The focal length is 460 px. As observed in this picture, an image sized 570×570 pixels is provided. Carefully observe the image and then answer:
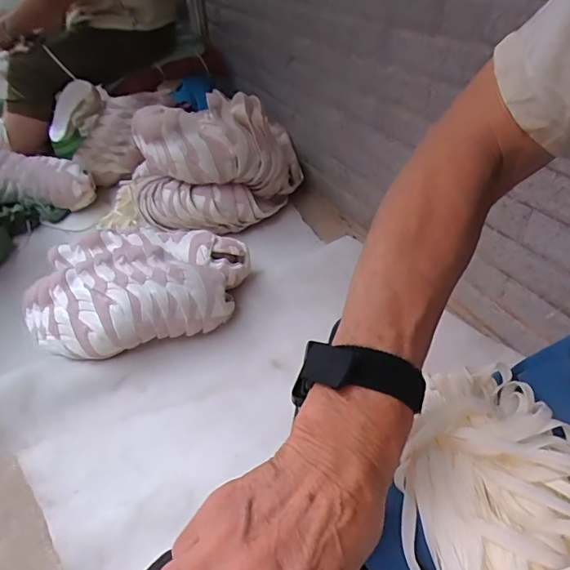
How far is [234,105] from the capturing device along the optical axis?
1.16 metres

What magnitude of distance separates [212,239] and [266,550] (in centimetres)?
79.8

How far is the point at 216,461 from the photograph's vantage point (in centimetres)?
71.2

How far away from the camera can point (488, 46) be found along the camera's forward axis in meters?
0.68

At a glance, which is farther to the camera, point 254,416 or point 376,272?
point 254,416

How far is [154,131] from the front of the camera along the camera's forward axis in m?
1.17

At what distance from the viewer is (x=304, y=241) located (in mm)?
1143

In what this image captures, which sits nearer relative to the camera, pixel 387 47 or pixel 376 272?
pixel 376 272

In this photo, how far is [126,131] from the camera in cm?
140.8

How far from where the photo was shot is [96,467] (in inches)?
28.72

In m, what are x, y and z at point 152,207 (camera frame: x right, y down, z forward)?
(-0.352, -0.205, 1.208)

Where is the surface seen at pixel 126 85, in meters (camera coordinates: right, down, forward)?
(-0.534, -0.672, 1.531)

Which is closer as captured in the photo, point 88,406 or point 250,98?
point 88,406

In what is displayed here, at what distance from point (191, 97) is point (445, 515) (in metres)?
1.87

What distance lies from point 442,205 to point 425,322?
67mm

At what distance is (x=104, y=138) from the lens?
1.41 metres

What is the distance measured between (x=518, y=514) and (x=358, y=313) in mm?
143

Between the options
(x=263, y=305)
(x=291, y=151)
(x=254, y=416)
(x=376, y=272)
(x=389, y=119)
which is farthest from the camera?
(x=291, y=151)

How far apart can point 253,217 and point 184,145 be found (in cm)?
24.9

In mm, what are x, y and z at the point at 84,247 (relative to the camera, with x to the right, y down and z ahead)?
(-444, -84, 1009)

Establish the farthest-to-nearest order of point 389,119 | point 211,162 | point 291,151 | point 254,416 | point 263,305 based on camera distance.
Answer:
point 291,151 > point 211,162 > point 263,305 > point 389,119 > point 254,416

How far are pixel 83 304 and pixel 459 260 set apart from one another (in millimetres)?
754

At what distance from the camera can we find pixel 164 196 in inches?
47.24
